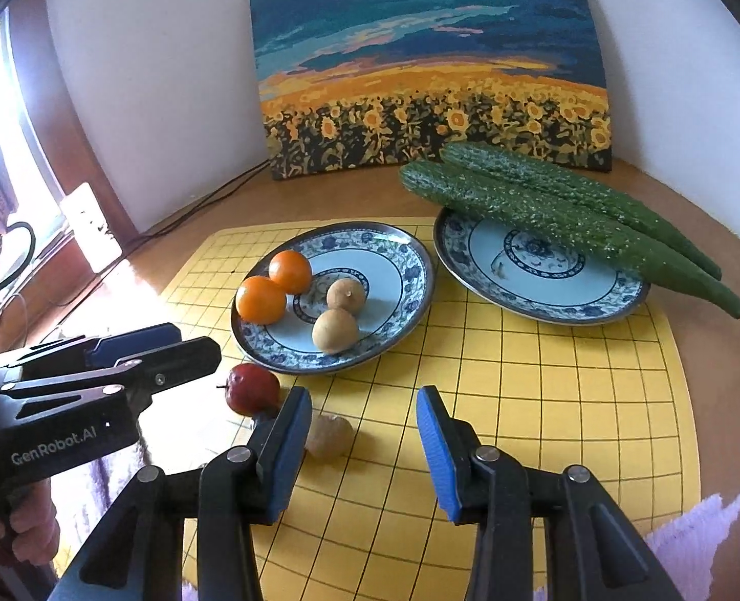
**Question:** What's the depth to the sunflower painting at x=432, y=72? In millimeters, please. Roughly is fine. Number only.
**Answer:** 318

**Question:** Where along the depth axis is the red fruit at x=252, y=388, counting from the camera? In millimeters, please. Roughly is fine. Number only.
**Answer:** 153

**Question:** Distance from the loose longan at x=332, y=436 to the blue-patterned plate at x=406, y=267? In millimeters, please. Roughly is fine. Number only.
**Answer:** 132

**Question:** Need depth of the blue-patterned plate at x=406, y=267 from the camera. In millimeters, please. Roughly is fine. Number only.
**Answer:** 226

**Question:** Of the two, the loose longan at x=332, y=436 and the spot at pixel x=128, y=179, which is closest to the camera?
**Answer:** loose longan at x=332, y=436

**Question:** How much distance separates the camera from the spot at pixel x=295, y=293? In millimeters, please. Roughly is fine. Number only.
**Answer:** 222

